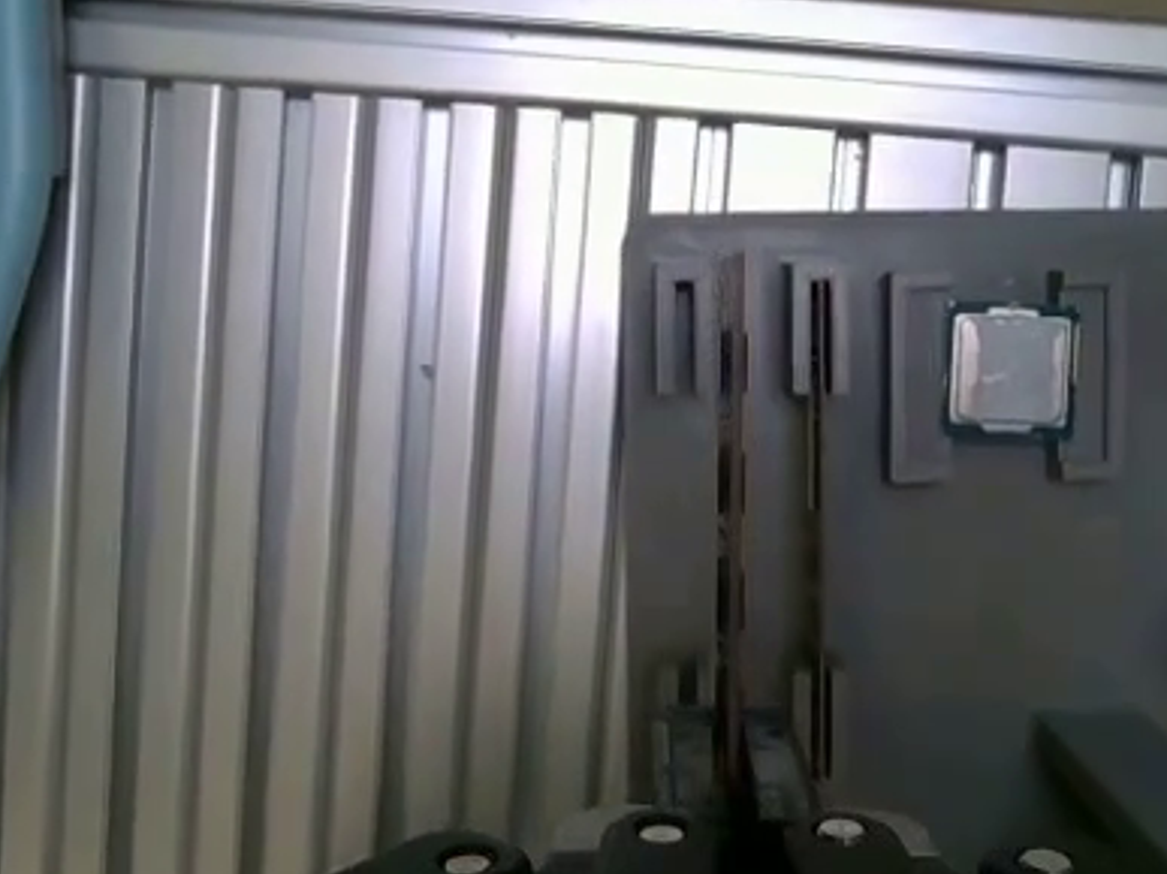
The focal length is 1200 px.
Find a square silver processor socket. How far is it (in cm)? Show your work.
Pixel: (1011, 351)
Edge pixels: (1007, 436), (1015, 306)
Size in pixels = √((1015 − 1007)² + (436 − 306)²) = 130 px
Real size ≈ 3.5 cm
Depth = focal length × real size ÷ size in pixels = 1200 × 3.5 ÷ 130 = 32.3 cm
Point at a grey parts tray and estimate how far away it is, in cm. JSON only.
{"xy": [1005, 577], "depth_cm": 33.7}
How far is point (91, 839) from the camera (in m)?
0.349
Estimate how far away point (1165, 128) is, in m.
0.338
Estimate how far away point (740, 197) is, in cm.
33.9
